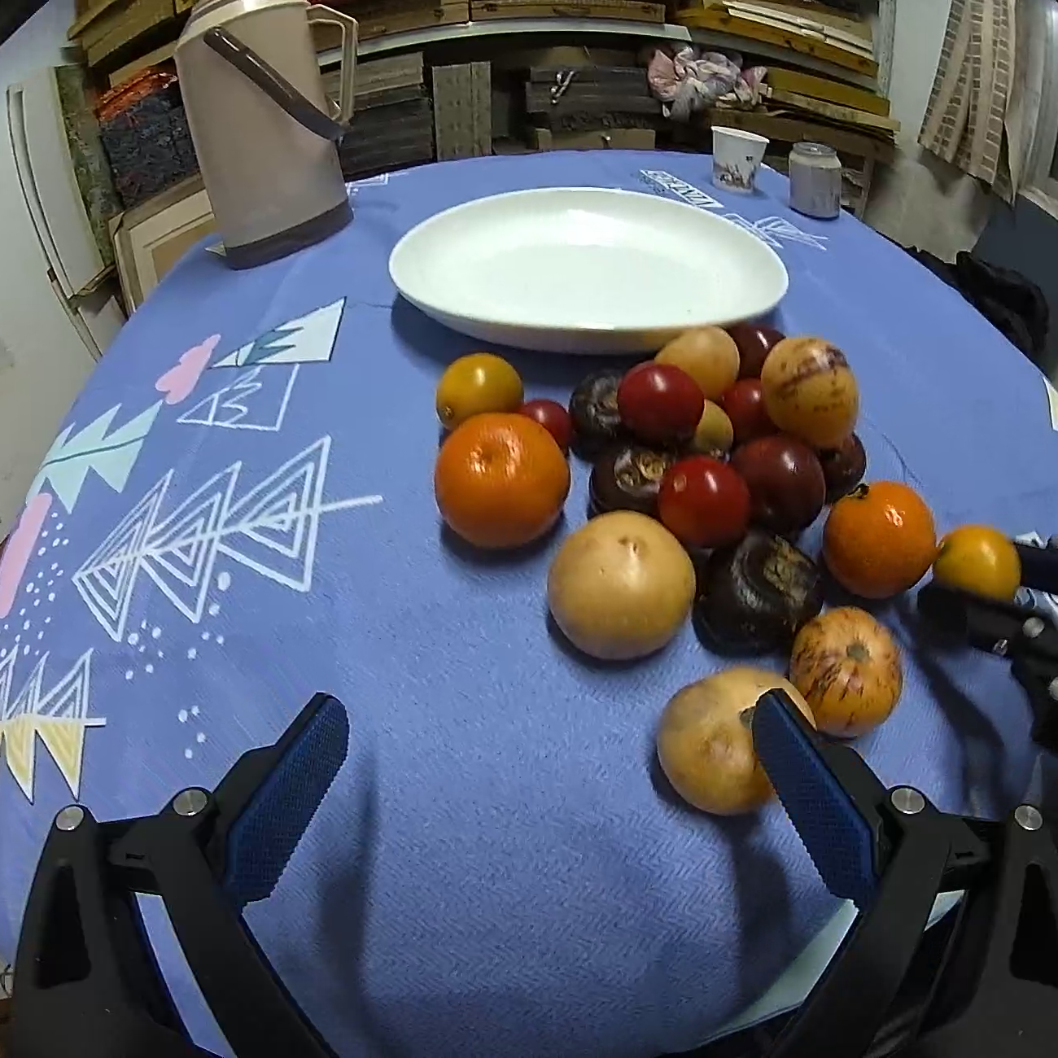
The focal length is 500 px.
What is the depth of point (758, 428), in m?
0.20
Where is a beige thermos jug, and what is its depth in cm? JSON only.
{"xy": [263, 207], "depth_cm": 35.5}
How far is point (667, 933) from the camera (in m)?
0.11
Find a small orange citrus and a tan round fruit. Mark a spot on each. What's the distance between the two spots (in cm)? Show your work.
Small orange citrus: pixel (502, 472), depth ≈ 15.9 cm
Tan round fruit: pixel (620, 585), depth ≈ 14.0 cm
Difference across the image ≈ 5.0 cm
Depth difference = 15.9 − 14.0 = 1.9 cm
Total distance = √(difference across the image² + depth difference²) = √(5.0² + 1.9²) = 5.3 cm
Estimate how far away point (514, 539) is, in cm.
16.9
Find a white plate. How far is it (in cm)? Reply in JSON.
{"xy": [557, 269], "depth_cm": 30.9}
